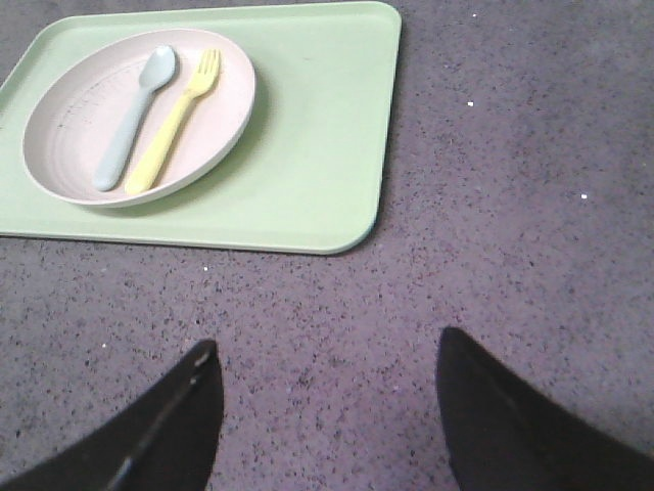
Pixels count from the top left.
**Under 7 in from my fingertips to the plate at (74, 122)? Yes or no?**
no

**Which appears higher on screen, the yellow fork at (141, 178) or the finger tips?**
the yellow fork at (141, 178)

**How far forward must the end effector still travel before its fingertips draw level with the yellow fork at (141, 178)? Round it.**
roughly 29 cm

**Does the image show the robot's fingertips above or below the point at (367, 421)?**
above

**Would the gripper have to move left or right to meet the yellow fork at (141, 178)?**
left

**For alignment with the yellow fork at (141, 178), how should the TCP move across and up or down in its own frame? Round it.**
left by 15 cm / down by 3 cm

